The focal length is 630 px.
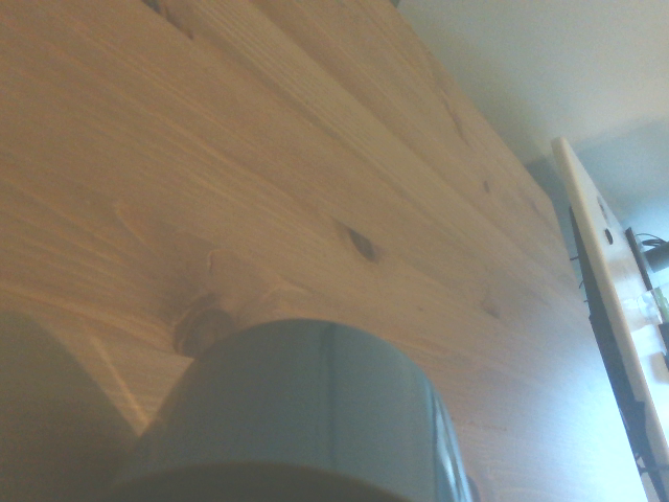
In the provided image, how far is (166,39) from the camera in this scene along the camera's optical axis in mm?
258

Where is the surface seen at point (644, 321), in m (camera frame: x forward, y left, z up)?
(1.139, -0.558, -0.112)

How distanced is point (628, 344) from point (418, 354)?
71.8 cm

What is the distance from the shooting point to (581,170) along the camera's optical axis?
118.9 centimetres

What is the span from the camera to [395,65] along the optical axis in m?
0.509

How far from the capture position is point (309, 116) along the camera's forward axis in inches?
13.60

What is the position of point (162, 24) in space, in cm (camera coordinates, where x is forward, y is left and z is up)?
(25.9, 6.8, 9.5)

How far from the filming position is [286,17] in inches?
14.30

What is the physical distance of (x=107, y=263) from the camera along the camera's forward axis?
0.193 m

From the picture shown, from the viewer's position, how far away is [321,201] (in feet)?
1.057

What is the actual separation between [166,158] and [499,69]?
89.5cm

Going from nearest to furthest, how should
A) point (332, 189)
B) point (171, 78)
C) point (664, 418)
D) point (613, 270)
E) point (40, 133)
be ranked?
point (40, 133), point (171, 78), point (332, 189), point (664, 418), point (613, 270)

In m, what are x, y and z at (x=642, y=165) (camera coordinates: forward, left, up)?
(1.258, -0.613, 0.184)

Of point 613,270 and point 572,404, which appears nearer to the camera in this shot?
point 572,404

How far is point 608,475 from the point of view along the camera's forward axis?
2.022 feet

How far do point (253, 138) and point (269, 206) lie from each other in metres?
0.034

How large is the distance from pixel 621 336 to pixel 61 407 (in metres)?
0.949

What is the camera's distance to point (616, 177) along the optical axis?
50.51 inches

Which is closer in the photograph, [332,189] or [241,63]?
[241,63]

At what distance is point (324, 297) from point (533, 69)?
34.21 inches

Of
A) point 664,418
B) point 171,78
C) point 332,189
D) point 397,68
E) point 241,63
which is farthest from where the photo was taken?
point 664,418

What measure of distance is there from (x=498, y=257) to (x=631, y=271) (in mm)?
813

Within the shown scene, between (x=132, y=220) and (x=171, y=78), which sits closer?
(x=132, y=220)
